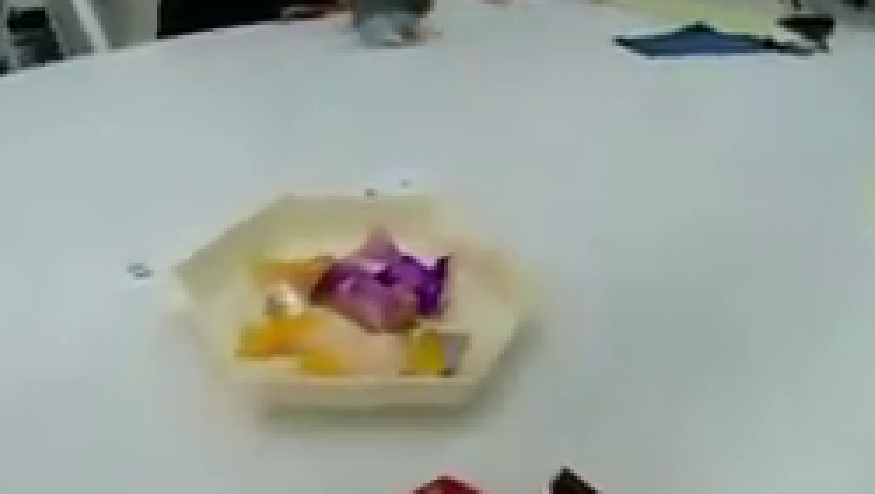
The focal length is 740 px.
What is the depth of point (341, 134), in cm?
69.2
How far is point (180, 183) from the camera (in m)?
0.582
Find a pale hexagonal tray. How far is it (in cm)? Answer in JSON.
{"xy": [488, 306], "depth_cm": 45.2}
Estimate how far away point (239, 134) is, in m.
0.679
